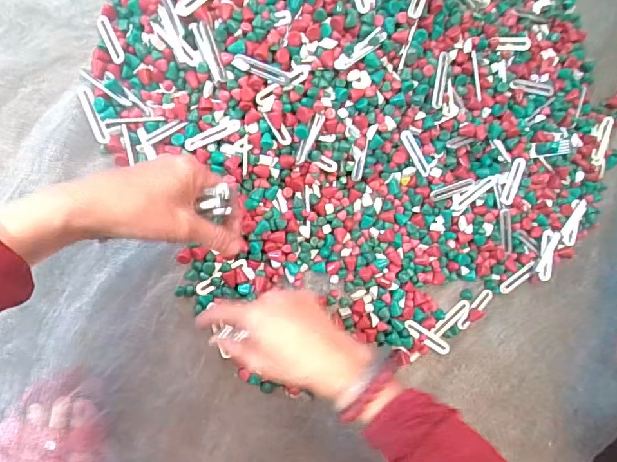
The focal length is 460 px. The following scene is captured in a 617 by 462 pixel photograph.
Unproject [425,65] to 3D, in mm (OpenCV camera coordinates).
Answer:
(120, -169, 472)

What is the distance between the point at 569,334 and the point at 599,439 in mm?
118

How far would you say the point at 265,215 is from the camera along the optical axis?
0.478 meters

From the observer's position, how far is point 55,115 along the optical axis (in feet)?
1.446

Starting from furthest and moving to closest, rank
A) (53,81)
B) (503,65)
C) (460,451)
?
(503,65)
(53,81)
(460,451)

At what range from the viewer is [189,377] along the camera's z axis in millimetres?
452

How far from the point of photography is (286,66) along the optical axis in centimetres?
45.9

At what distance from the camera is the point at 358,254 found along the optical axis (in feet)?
1.640

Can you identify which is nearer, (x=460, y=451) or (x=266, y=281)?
(x=460, y=451)

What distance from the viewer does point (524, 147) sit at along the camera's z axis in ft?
1.726

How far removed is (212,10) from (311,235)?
24.1 cm

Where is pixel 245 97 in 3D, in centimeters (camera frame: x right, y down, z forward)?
(-6.2, -13.1, 45.2)

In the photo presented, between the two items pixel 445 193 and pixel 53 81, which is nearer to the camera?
pixel 53 81

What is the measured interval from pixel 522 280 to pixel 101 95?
19.68 inches

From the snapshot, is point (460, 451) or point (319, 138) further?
point (319, 138)

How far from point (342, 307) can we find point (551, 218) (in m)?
0.268

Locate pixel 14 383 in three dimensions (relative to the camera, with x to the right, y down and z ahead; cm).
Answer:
(-25.6, 13.2, 40.1)

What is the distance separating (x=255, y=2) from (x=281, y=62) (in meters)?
0.061

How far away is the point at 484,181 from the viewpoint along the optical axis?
0.518 m

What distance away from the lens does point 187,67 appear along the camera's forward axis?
1.486 feet

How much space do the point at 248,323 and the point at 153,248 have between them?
0.501 ft

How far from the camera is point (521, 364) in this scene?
0.536m

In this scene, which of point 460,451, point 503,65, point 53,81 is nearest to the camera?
point 460,451
